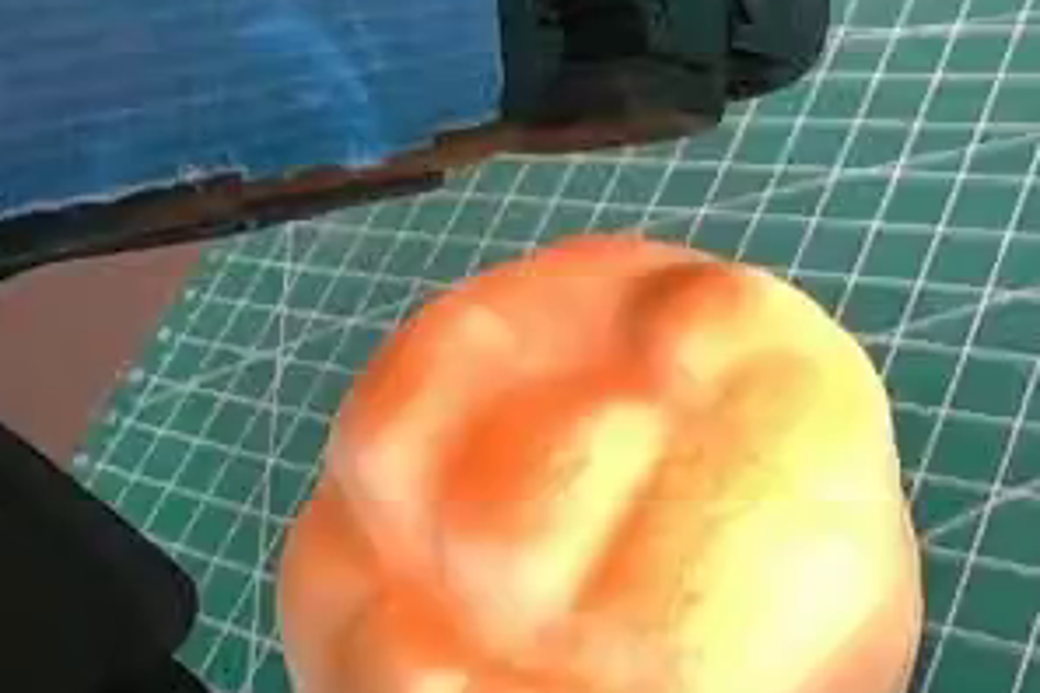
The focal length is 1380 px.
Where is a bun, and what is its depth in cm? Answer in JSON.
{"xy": [607, 565], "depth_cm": 14.1}
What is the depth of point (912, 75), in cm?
21.9
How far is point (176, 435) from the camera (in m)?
0.252
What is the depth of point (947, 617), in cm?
16.6
